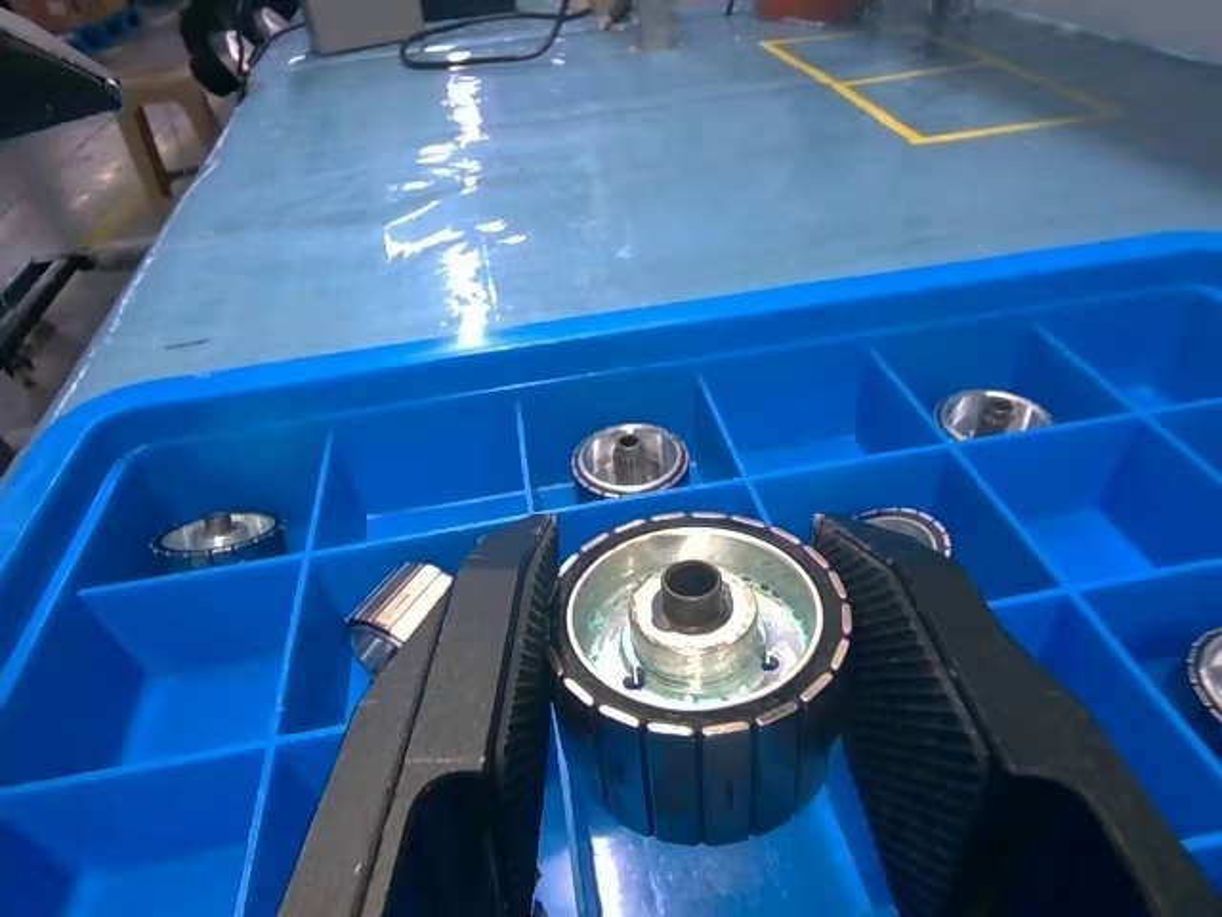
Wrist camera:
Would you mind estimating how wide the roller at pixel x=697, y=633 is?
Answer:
About 29 mm, judging by the image.
